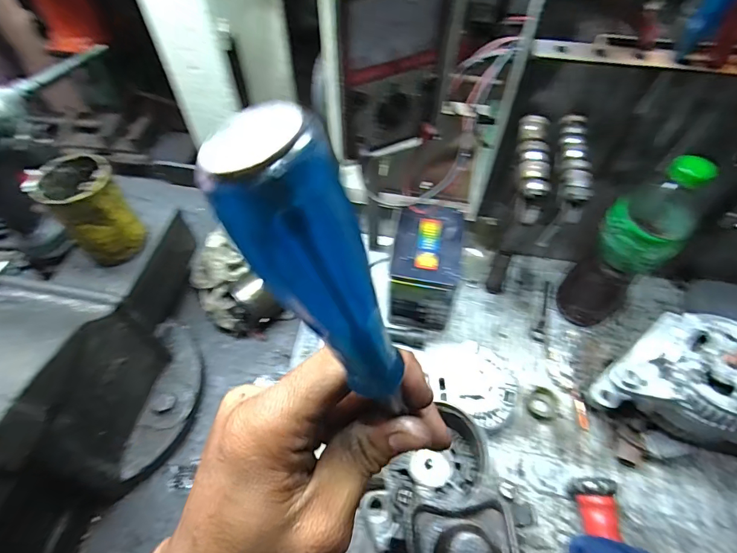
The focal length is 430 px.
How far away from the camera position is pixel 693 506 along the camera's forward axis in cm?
50.1

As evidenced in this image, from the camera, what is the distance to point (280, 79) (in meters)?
1.072

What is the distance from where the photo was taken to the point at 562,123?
468 mm

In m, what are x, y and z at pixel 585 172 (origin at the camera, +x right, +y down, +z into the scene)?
(0.214, -0.103, 0.427)

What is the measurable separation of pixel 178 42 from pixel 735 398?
2.931 feet

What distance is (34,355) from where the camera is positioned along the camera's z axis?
36.3 cm

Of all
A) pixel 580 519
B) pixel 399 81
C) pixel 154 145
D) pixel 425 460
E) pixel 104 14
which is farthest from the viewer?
pixel 154 145

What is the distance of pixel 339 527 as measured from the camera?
0.168 m

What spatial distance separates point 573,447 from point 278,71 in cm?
99.3

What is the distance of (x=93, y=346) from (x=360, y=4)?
40.4cm

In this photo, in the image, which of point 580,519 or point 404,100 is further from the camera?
point 580,519

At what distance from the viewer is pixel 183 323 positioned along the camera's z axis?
65.9 cm

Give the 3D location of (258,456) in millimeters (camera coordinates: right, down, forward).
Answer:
(-40, 65, 157)

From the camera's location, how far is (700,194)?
504mm

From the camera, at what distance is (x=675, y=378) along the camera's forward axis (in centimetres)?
45.1

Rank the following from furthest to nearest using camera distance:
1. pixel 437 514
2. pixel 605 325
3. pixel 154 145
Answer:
pixel 154 145, pixel 605 325, pixel 437 514

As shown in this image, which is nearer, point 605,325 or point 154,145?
point 605,325

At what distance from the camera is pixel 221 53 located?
0.719 meters

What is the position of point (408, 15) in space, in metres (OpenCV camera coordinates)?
(0.035, -0.227, 0.375)

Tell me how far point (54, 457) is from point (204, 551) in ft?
1.086

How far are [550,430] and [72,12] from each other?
1.146 metres

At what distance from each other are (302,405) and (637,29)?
431 mm

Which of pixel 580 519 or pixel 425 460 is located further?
pixel 580 519
